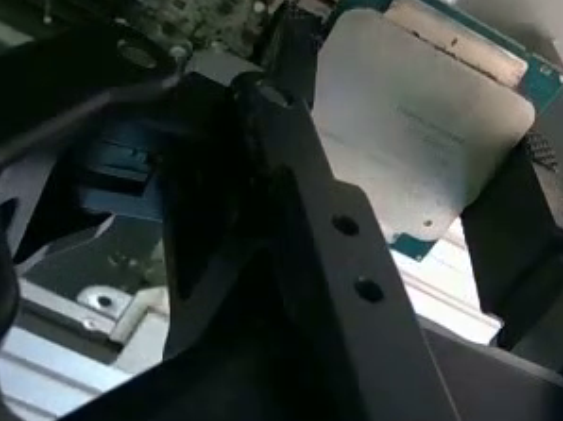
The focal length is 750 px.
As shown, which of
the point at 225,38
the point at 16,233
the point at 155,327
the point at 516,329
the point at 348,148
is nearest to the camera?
the point at 16,233

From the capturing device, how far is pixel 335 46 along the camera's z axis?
0.14m

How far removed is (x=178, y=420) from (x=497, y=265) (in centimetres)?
8.5

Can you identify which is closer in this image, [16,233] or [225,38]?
[16,233]

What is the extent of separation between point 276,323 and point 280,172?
20mm

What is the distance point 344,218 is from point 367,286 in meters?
0.01

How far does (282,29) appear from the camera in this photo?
139 mm

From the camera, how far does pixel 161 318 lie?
25.3 centimetres

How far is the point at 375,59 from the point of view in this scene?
0.14 metres

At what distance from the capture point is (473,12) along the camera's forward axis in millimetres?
342

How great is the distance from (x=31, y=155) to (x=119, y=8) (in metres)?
0.28

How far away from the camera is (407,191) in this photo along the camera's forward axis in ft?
0.50

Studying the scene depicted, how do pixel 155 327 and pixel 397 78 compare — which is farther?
pixel 155 327

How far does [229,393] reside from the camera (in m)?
0.07

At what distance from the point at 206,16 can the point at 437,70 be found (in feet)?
0.76

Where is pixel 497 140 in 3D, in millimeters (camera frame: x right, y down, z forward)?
(43, -14, 144)

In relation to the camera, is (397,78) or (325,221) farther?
(397,78)

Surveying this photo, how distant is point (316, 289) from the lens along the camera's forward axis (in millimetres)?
79

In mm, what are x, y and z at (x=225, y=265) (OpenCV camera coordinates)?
(-7, 7, 99)

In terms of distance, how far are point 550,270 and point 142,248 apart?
167 mm

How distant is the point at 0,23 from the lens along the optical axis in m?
0.36

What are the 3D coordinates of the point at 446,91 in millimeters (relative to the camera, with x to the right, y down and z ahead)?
(31, -23, 139)

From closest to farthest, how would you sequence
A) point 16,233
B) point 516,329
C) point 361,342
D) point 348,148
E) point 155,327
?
point 361,342, point 16,233, point 516,329, point 348,148, point 155,327
